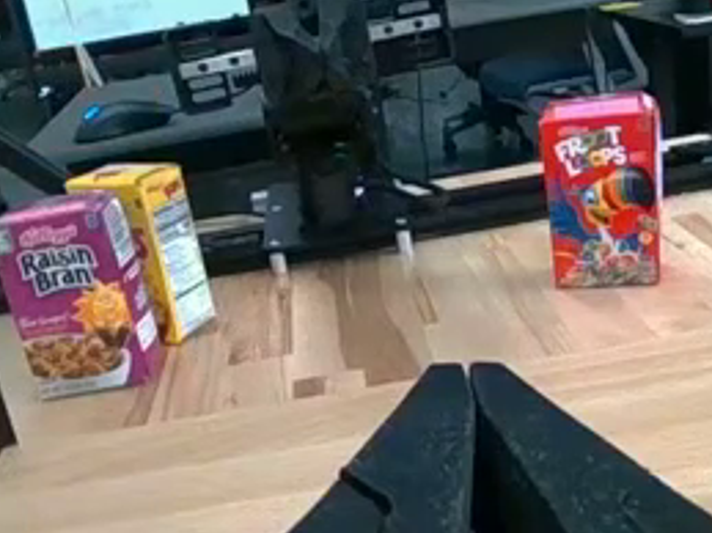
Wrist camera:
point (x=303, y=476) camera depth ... 37.4 cm.
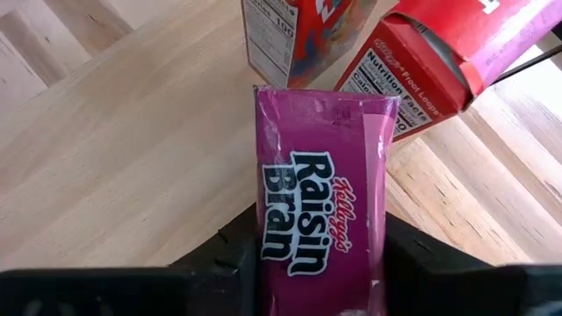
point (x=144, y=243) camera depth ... 19.2 cm.
